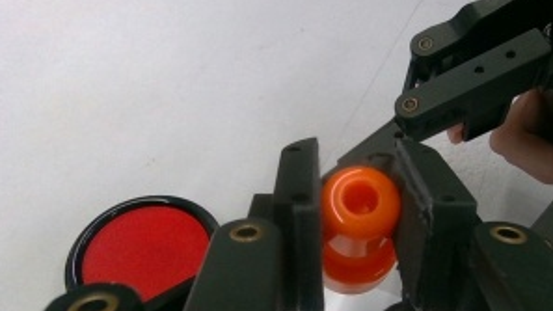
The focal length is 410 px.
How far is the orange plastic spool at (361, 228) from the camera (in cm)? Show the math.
True size ≈ 3.3 cm
Edges: (361, 168), (361, 291)
Apparent size = 291 − 168 = 123 px
Depth = focal length × true size ÷ apparent size = 410 × 3.3 ÷ 123 = 11.0 cm
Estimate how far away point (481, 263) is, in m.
0.075
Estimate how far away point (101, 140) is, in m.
0.232
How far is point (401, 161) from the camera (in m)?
0.106
